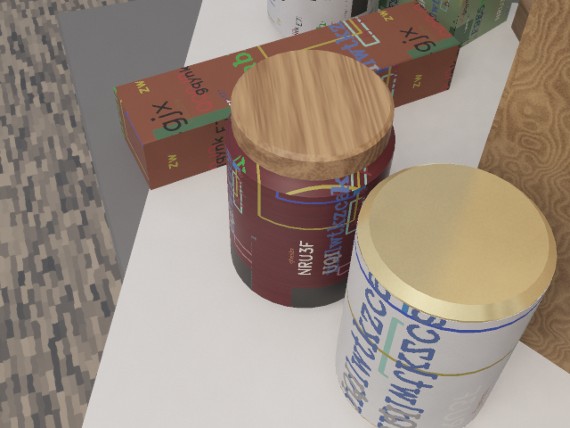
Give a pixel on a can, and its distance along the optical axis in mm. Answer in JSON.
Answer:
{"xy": [438, 293], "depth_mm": 254}

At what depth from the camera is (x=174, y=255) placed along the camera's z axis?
39.7 centimetres

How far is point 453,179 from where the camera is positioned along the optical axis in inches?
11.34

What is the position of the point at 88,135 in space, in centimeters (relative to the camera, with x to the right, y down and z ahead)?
(-12.1, -4.8, 45.4)

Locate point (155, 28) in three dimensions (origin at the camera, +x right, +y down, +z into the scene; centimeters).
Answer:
(-9.2, -13.1, 52.3)

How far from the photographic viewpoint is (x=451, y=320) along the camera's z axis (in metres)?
0.253

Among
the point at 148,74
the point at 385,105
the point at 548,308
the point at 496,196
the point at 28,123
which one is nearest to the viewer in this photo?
the point at 496,196

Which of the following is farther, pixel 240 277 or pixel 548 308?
pixel 240 277

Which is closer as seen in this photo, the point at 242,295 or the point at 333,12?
the point at 242,295

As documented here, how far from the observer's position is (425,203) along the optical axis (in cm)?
28.0

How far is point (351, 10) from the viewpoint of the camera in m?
0.485

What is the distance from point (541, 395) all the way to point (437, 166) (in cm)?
13.5

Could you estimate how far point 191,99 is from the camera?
418 millimetres

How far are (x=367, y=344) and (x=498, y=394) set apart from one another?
0.310ft

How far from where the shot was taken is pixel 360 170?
0.309 meters

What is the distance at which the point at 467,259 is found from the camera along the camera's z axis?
0.264 metres

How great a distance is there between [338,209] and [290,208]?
0.81 inches
